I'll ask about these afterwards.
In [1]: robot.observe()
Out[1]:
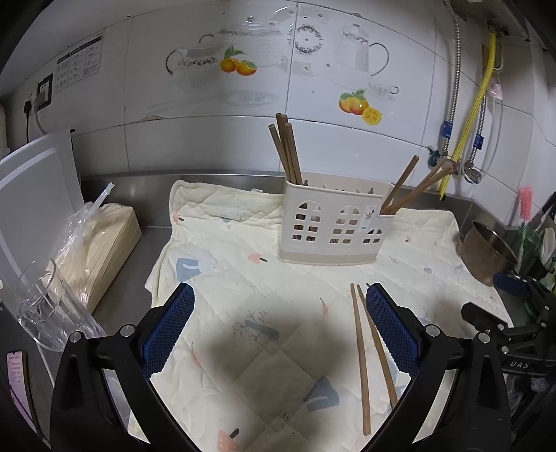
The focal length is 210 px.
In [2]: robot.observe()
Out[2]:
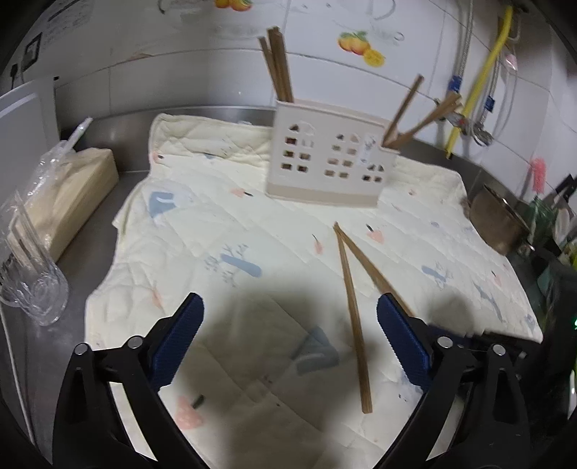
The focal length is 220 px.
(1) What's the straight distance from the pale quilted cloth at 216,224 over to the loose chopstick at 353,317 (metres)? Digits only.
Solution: 0.190
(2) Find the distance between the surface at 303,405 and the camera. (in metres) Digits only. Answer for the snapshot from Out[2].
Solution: 0.130
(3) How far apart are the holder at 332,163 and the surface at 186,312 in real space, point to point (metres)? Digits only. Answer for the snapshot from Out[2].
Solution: 0.267
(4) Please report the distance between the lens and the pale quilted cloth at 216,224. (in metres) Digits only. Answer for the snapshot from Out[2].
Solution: 0.264
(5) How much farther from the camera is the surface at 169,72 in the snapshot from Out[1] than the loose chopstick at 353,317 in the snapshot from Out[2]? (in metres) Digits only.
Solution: 0.082
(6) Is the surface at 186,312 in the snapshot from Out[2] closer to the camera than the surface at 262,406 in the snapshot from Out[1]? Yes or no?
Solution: Yes
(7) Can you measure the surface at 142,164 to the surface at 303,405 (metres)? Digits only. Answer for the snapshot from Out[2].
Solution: 0.454
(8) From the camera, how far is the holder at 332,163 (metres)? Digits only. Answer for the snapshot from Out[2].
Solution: 0.295
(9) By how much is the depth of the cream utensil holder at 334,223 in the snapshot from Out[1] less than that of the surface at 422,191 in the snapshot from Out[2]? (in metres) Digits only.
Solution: 0.128
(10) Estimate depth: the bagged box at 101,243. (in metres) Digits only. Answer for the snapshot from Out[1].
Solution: 0.266
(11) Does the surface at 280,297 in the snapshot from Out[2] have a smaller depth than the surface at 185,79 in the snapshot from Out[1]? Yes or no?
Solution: Yes
